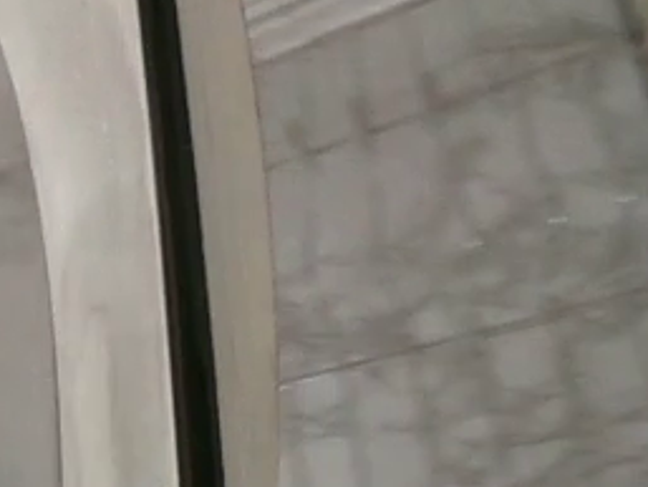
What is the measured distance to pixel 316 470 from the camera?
0.462 m

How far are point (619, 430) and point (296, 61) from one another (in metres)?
0.248

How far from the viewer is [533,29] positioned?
480mm

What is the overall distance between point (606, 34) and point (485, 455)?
19.7cm

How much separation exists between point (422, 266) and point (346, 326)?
0.046m

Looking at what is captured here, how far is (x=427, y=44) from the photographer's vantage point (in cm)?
50.3

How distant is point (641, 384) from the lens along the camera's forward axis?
0.412 meters

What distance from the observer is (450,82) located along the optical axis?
0.493 meters

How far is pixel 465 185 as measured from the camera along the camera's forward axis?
1.551ft

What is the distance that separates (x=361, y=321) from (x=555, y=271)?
9.2cm

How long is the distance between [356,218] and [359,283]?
0.034 m

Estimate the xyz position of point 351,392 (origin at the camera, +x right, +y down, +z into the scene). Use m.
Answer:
(0.012, 0.068, 0.466)

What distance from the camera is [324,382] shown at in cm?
47.4

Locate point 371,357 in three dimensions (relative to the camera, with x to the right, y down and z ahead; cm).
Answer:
(2.1, 5.2, 46.7)

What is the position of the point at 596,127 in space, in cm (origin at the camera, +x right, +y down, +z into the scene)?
(12.0, -5.2, 45.3)

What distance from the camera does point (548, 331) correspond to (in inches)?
17.14

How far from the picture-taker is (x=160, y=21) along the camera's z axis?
0.077m
